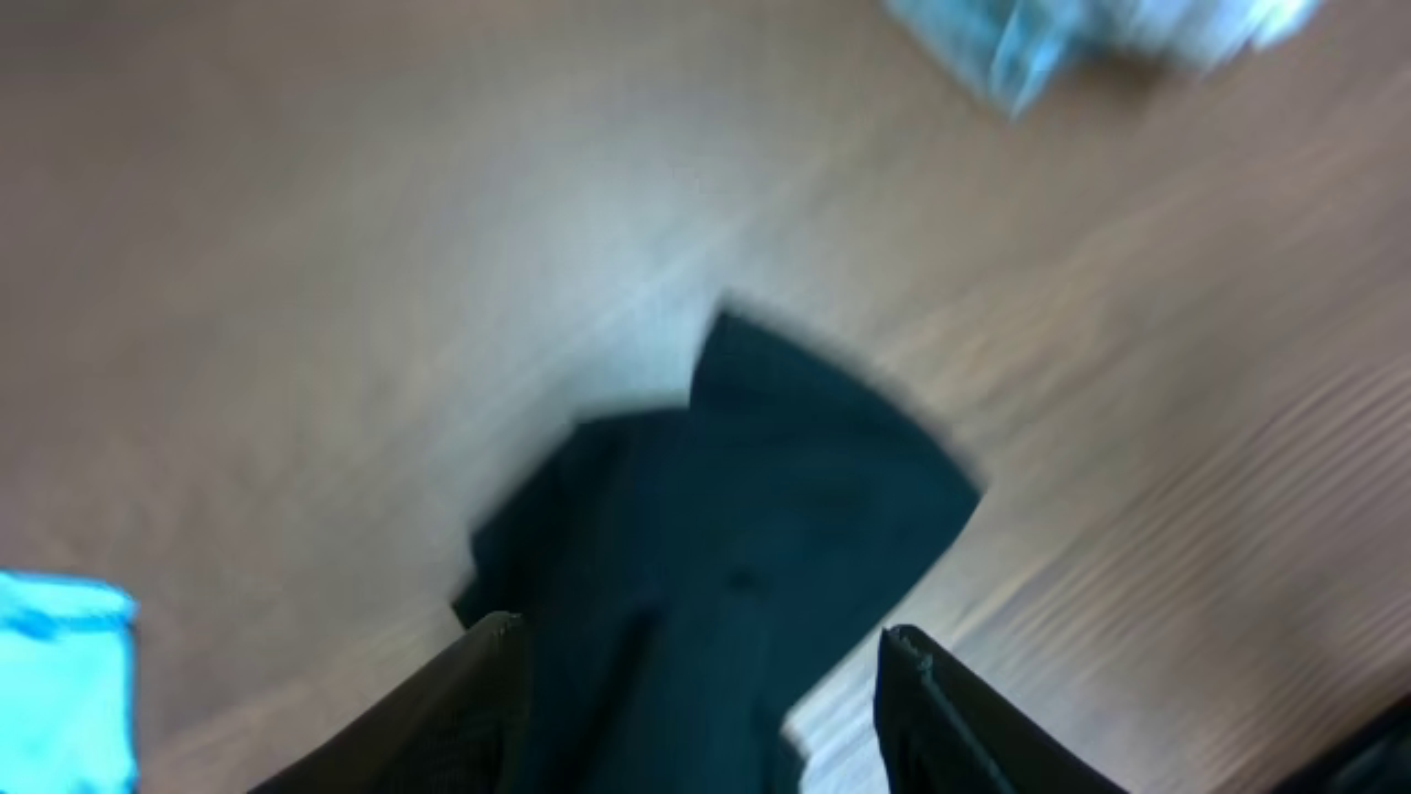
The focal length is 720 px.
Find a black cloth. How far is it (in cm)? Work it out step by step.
Pixel: (722, 530)
Endpoints: (528, 481), (821, 674)
Span in the image = √((821 - 528)² + (674 - 481)²) = 351 px
Physical span ≈ 20.9 cm
Distance = focal length × physical span / span in the image = 720 × 20.9 / 351 = 42.9 cm
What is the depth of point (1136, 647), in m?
0.457
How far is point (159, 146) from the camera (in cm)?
41.1
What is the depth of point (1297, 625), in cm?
47.2
